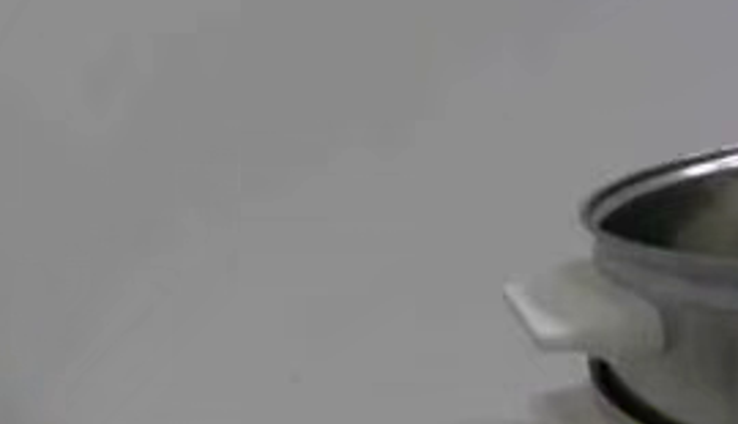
Prompt: What is the depth value of the spot at pixel (427, 398)? Tell me briefly.
Response: Roughly 702 millimeters.

Prompt: distance the spot at pixel (252, 283) and the spot at pixel (184, 108)
Tell me briefly.
Response: It's about 140 millimeters.

Prompt: How long would a straight line from the spot at pixel (427, 398) to the spot at pixel (370, 348) be? Tell me briefly.
Response: About 60 millimeters apart.

Prompt: The spot at pixel (184, 108) nearer to the lens than the spot at pixel (709, 343)? Write 1 for yes and 0 for no.
Response: 0

Prompt: Find the real distance, not the image one, between the spot at pixel (307, 321) and the spot at pixel (507, 381). Tell me briefly.
Response: Approximately 161 millimeters.

Prompt: The spot at pixel (370, 348) — depth? Tell me briefly.
Response: Roughly 693 millimeters.

Prompt: Depth estimate for the spot at pixel (252, 283), please. Tell me briefly.
Response: Approximately 680 millimeters.

Prompt: Camera distance of the spot at pixel (307, 321)? Tell me briefly.
Response: It's roughly 687 millimeters from the lens.

